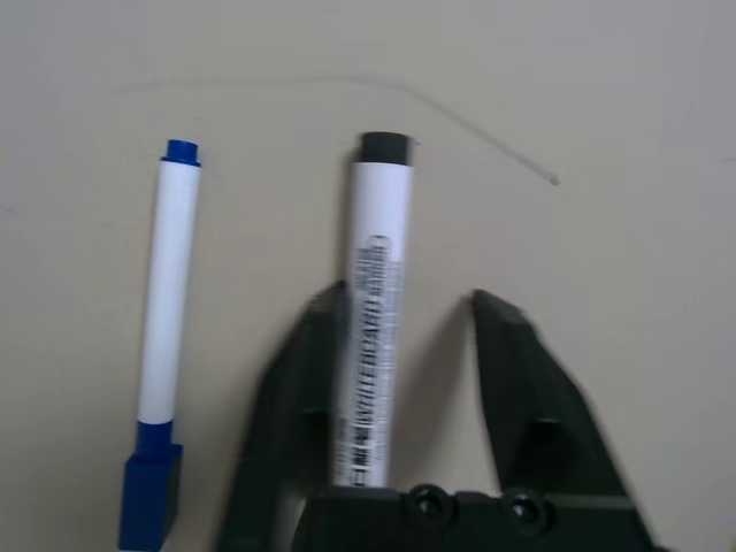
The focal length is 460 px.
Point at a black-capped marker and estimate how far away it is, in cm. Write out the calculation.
Pixel: (374, 312)
Opposite edges: (349, 307), (396, 311)
Size in the image = sqrt((396 - 349)^2 + (311 - 307)^2) = 47 px
Real size: about 1.2 cm
Distance from the camera = focal length * real size / size in the image = 460 * 1.2 / 47 = 11.7 cm
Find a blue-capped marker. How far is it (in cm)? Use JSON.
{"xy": [162, 346], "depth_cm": 12.1}
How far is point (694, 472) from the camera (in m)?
0.15
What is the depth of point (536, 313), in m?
0.14
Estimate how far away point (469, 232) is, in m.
0.13
